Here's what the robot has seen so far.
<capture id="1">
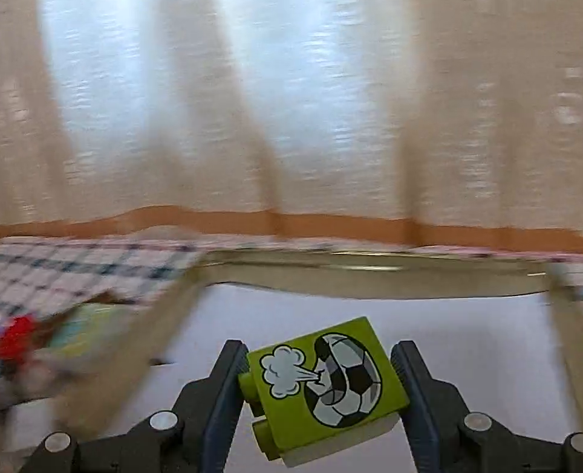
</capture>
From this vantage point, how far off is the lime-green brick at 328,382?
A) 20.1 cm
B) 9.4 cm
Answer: B
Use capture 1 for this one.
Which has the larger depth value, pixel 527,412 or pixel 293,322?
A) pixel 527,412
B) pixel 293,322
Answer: B
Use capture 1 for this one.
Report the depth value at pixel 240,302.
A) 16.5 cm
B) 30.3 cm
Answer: B
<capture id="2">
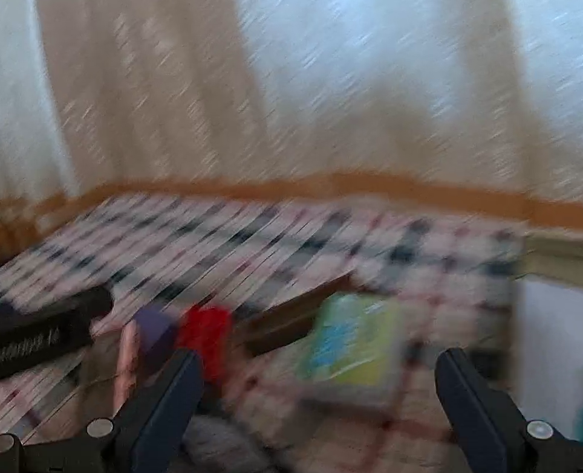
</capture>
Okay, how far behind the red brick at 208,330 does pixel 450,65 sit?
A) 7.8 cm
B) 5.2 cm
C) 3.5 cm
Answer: B
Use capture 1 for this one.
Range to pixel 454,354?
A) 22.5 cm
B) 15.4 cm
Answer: A
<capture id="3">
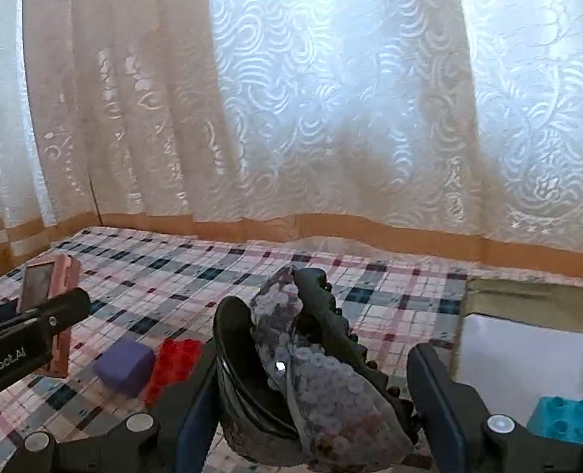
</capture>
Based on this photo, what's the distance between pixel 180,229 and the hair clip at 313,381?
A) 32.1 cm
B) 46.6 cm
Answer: B
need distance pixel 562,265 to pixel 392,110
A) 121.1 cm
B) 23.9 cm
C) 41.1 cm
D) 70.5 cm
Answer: B
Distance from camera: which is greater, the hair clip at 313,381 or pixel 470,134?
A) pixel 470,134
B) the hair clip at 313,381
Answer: A
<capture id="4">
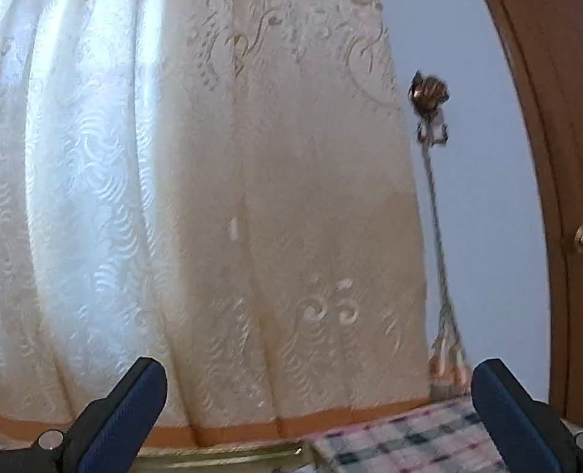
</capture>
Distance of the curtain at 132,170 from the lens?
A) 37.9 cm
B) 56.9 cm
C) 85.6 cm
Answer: A
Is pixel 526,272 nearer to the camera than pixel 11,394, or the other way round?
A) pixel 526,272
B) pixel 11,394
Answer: B
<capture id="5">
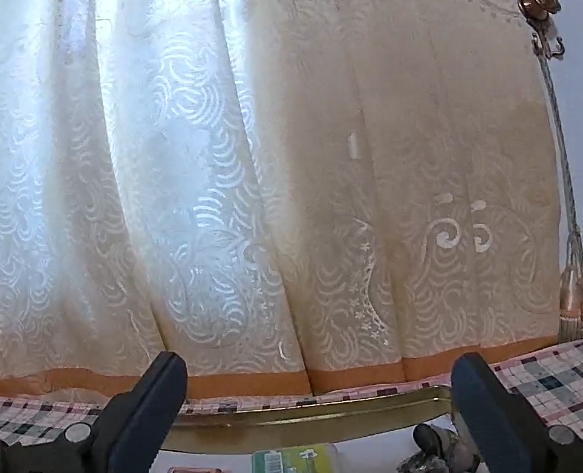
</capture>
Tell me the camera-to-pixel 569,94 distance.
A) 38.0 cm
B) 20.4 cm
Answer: A
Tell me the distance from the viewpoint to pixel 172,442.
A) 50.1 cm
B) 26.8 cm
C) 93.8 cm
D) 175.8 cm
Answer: B
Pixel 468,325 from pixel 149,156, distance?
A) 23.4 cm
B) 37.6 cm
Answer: B
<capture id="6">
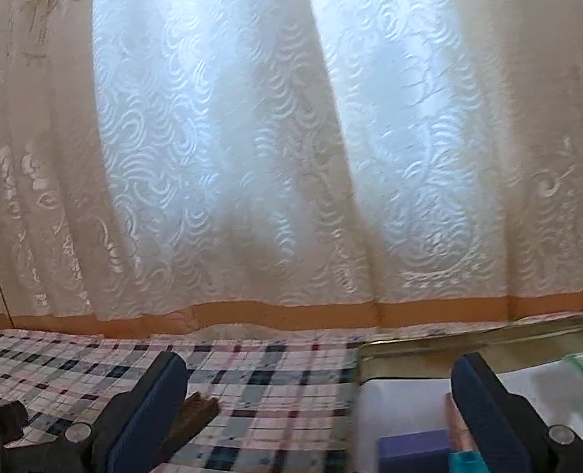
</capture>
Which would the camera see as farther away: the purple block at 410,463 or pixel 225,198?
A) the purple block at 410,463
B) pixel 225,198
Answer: B
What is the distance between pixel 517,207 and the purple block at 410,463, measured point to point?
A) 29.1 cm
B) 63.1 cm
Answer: A
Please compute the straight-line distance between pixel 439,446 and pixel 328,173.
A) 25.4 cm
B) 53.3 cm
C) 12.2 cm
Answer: A
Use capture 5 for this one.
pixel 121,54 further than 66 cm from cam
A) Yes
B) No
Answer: B
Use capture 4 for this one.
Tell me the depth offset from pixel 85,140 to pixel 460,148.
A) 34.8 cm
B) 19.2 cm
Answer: B
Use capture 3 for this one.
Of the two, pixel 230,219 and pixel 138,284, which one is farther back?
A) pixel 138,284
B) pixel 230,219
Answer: B
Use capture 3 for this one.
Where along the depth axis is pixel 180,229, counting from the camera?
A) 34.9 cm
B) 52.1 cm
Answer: B
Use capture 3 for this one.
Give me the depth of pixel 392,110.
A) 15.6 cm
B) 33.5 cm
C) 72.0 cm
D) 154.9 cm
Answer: B
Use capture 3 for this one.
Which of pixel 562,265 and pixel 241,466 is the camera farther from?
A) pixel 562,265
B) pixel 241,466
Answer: A
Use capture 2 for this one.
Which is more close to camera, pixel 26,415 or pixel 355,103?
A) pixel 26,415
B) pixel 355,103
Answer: A
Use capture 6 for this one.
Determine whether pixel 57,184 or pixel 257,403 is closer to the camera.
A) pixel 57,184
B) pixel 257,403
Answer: B
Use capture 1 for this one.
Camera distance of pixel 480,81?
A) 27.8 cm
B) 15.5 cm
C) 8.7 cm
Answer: A
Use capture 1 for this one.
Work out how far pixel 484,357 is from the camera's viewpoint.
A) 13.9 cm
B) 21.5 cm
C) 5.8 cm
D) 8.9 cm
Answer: B
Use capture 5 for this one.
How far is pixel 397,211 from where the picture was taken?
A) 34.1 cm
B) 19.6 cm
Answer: A
